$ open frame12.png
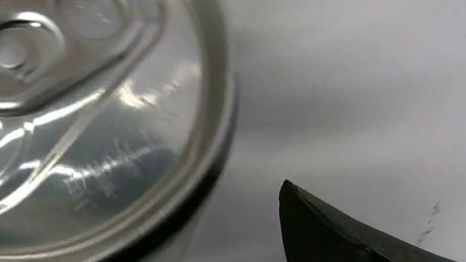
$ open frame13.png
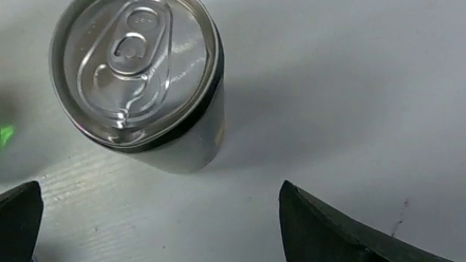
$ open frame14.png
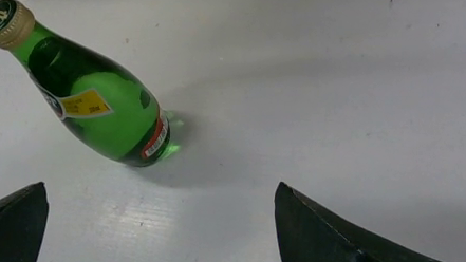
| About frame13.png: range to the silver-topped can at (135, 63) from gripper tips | 5.0 cm |
